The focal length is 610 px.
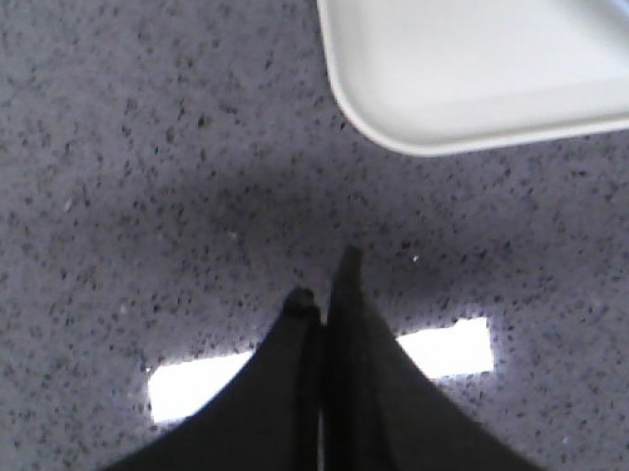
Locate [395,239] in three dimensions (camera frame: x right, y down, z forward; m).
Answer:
(0.029, 0.002, 0.221)

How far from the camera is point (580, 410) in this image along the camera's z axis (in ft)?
0.723

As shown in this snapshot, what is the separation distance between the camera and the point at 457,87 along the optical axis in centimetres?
22.0

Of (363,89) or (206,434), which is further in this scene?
(363,89)

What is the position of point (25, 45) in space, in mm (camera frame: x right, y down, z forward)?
(-106, -70, 227)

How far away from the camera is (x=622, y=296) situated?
21.9 cm

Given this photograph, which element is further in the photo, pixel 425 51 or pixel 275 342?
pixel 425 51

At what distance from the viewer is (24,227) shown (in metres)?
0.228

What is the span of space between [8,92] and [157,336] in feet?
0.344

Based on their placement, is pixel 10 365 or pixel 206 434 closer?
pixel 206 434

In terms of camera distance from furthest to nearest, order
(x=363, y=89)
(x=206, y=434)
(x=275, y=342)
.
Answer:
(x=363, y=89), (x=275, y=342), (x=206, y=434)

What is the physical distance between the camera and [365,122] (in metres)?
0.210

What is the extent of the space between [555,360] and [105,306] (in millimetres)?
162

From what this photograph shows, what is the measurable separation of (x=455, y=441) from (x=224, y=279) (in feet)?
0.529

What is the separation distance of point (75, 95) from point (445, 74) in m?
0.136

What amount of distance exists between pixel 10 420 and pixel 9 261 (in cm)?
5.6

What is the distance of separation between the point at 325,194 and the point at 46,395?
0.122m

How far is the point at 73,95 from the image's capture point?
22.7cm

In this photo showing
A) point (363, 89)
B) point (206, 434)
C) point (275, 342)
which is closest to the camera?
point (206, 434)

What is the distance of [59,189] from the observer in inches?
8.95

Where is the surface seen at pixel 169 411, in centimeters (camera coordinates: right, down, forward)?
(-5.1, 6.2, 22.7)

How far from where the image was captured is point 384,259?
0.221 metres

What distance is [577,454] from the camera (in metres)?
0.221
